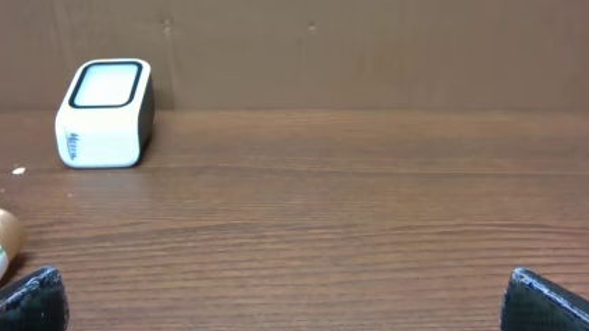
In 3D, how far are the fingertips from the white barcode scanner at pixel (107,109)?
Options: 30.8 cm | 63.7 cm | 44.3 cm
44.3 cm
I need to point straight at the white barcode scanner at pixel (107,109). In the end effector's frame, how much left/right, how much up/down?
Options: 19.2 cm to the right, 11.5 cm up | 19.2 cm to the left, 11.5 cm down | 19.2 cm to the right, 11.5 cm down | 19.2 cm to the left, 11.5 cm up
19.2 cm to the left, 11.5 cm down
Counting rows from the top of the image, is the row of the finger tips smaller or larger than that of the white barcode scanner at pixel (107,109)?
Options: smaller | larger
larger
